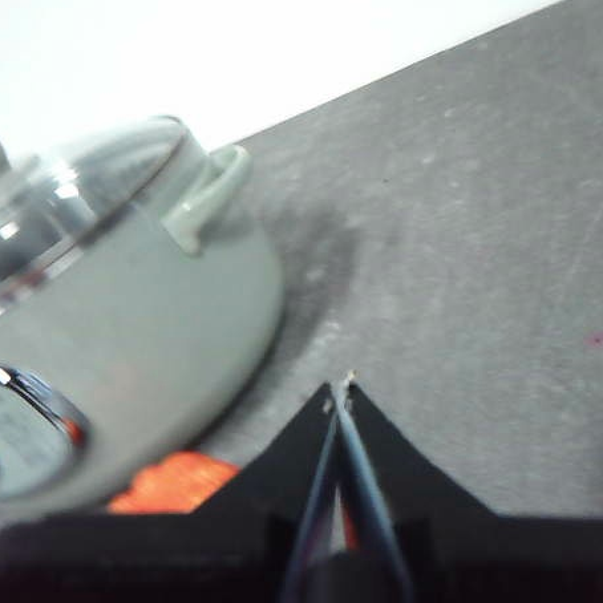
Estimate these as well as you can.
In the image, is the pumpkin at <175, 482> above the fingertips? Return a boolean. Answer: False
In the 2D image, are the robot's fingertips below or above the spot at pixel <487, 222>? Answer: Below
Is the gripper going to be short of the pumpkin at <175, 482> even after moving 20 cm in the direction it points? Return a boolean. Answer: False
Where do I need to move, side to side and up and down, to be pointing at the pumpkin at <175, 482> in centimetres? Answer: Left 6.9 cm, then down 10.0 cm
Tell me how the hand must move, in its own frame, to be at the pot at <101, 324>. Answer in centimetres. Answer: Left 11.3 cm, then down 5.1 cm, then forward 14.7 cm
